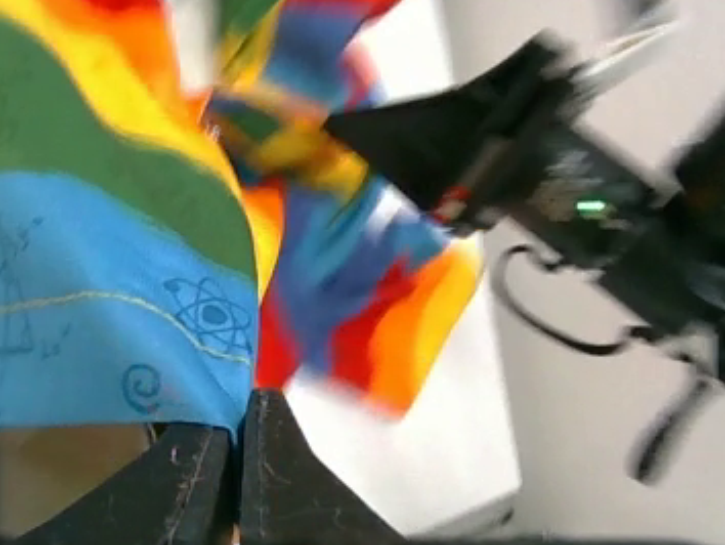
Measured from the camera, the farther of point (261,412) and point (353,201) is point (353,201).
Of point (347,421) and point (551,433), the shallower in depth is point (347,421).
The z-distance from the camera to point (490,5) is ninety-six centimetres.
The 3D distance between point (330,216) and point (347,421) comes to fourteen centimetres.
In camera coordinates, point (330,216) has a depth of fifty-one centimetres.
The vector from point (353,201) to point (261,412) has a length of forty-one centimetres.
